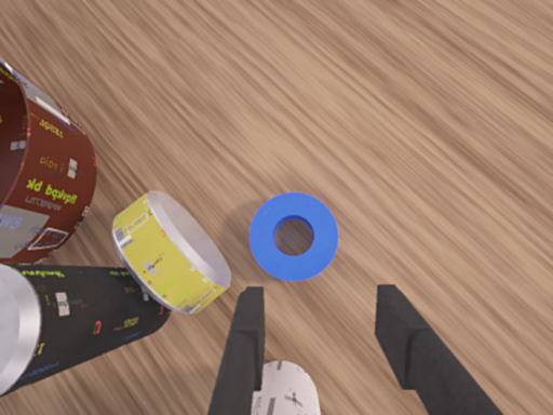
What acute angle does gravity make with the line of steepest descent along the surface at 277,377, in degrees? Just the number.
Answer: 0
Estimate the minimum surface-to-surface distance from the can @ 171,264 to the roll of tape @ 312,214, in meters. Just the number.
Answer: 0.021
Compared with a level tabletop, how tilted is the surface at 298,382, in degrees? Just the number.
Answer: 90
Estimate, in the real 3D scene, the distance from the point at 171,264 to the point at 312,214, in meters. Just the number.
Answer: 0.111
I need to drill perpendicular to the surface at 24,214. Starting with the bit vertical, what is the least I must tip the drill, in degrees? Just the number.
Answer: 89
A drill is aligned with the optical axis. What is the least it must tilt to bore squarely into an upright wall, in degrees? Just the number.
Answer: 77
